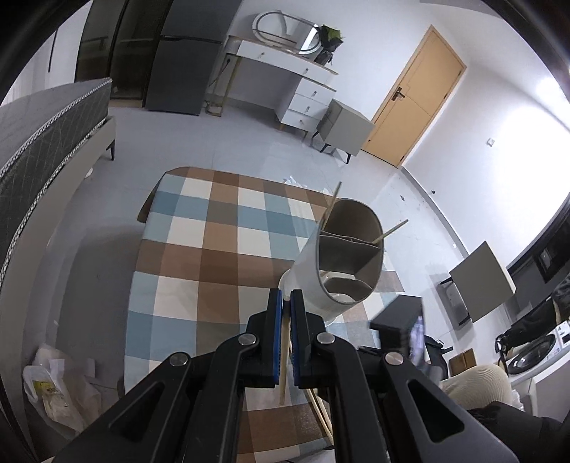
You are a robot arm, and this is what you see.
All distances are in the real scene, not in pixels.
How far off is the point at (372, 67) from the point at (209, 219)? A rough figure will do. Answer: 2.5 metres
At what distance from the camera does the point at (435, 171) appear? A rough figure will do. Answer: 2.4 metres
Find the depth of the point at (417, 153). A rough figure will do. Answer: 2.6 metres
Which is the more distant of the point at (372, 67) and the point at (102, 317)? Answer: the point at (372, 67)
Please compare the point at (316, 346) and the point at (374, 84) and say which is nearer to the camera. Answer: the point at (316, 346)
